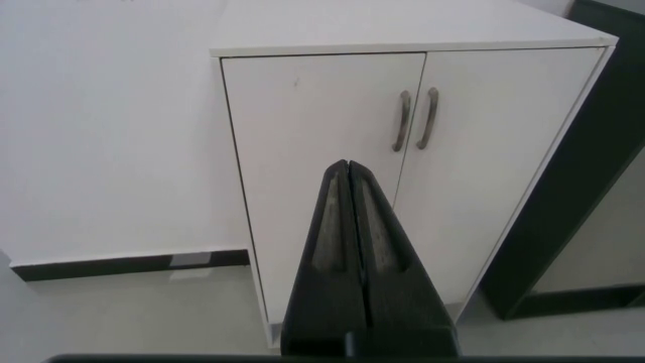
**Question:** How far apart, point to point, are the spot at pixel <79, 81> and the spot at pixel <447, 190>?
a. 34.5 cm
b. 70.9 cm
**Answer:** b

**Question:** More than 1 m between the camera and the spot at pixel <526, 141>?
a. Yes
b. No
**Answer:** b

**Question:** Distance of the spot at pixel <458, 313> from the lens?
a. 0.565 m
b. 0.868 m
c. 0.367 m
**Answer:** b

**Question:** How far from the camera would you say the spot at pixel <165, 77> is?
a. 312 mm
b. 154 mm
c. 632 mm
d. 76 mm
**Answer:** c

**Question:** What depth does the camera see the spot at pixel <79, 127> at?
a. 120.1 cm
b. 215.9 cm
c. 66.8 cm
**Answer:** c

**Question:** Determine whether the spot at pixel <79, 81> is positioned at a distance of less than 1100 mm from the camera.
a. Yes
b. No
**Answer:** a

